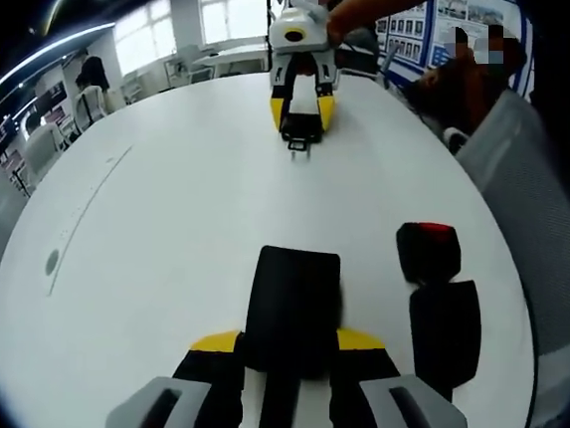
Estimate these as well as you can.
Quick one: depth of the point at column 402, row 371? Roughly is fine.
around 10 centimeters
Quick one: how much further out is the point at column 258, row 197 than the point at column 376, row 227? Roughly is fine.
around 3 centimeters
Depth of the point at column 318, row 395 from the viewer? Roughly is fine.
around 9 centimeters
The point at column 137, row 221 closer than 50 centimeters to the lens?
yes
